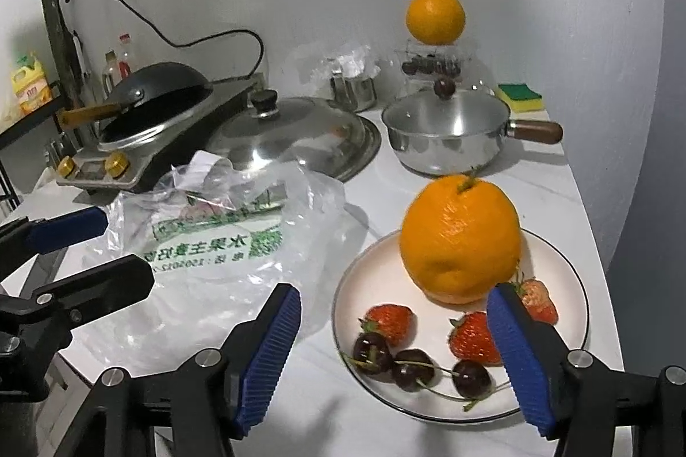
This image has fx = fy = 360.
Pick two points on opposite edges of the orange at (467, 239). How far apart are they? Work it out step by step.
True span ≈ 8.6 cm
Edges: (399, 239), (520, 239)
Apparent span = 520 - 399 = 121 px
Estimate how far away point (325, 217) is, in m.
0.315
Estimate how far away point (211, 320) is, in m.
0.278
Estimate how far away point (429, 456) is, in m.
0.175
